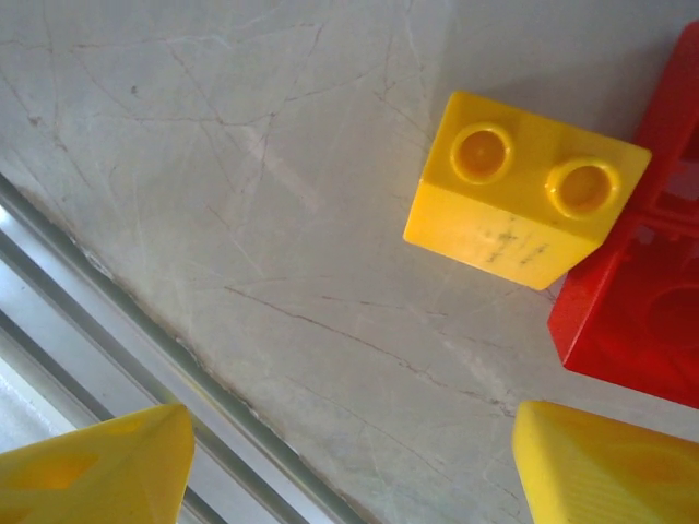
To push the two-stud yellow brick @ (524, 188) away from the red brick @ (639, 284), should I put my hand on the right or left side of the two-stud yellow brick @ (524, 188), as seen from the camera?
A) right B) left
A
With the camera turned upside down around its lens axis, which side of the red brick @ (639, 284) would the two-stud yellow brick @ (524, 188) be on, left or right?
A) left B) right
B
